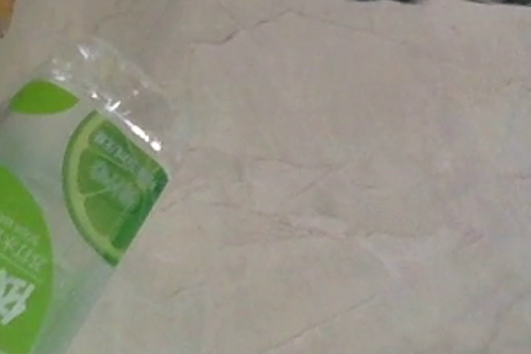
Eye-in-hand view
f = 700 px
Vertical direction of the green lime label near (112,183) from the bottle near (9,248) in the frame: up
The bottle, as compared with the green lime label, is found further to the left in the image.
